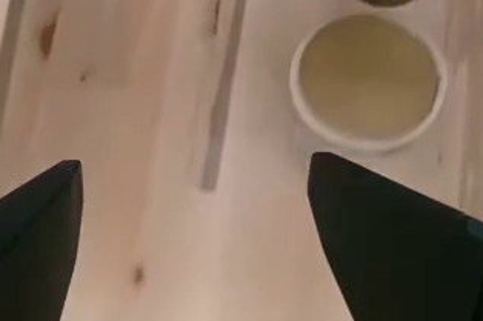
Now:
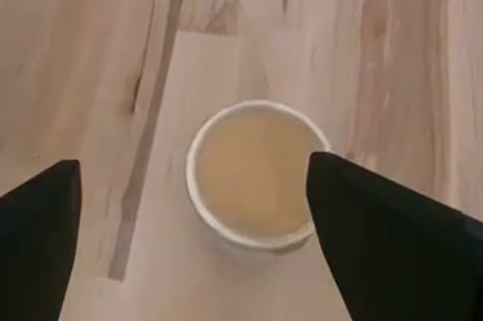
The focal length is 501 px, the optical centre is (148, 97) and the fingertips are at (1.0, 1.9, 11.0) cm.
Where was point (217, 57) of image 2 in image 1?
out of view
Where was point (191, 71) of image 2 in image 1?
out of view
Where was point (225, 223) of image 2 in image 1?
[331, 127]
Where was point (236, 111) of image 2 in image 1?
[338, 21]
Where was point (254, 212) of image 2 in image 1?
[361, 116]
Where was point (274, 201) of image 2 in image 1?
[379, 106]
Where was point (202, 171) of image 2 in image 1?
[306, 80]
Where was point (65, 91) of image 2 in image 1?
[147, 17]
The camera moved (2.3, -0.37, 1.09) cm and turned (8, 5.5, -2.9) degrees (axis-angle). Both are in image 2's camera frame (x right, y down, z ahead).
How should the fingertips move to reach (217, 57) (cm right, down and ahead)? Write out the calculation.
Same point in image 1: out of view, so can't triangulate
Depth by eye ~ 33.2 cm
Right of the camera = (x - centre x) * depth / focal length = (217 - 148) * 33.2 / 501 = 4.6 cm
Down from the camera = (y - centre y) * depth / focal length = (57 - 97) * 33.2 / 501 = -2.7 cm
Offset = (right, down, depth) - fingertips = (4.6, -2.7, 33.2) - (1.0, 1.9, 11.0) = (3.6, -4.6, 22.2) cm
Between the fingers? no
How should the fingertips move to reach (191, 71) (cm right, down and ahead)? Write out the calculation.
Same point in image 1: out of view, so can't triangulate
Depth by eye ~ 33.1 cm
Right of the camera = (x - centre x) * depth / focal length = (191 - 148) * 33.1 / 501 = 2.8 cm
Down from the camera = (y - centre y) * depth / focal length = (71 - 97) * 33.1 / 501 = -1.7 cm
Offset = (right, down, depth) - fingertips = (2.8, -1.7, 33.1) - (1.0, 1.9, 11.0) = (1.8, -3.6, 22.1) cm
Between the fingers? no
